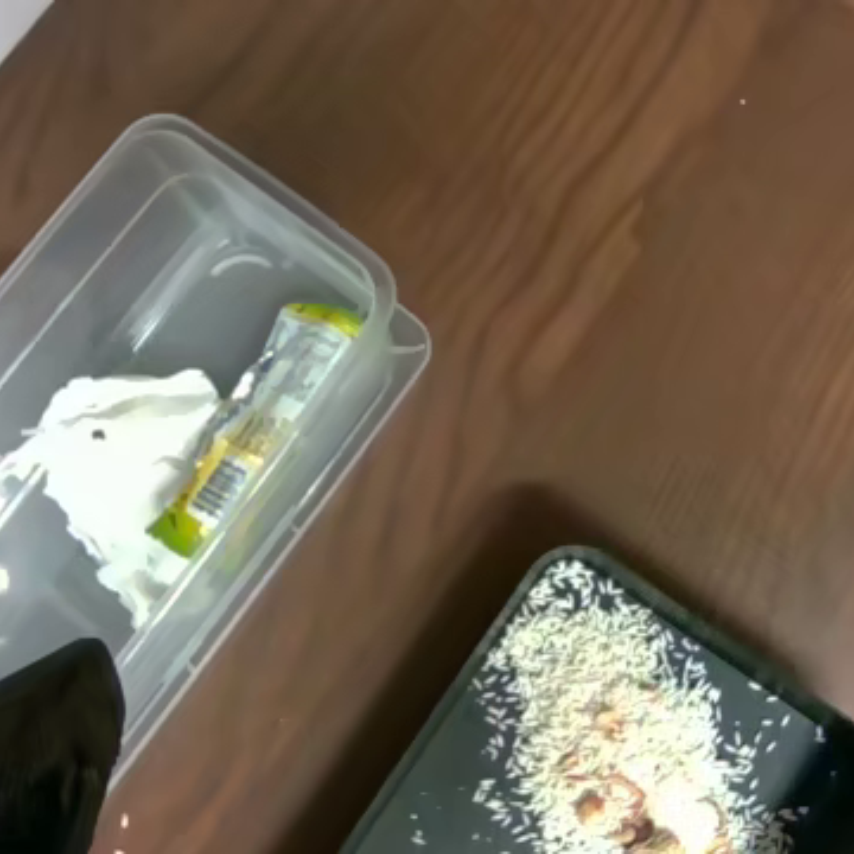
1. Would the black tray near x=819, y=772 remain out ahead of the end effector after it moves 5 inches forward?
yes
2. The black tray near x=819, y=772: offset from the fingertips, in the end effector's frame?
right: 0.158 meters / down: 0.229 meters / forward: 0.191 meters
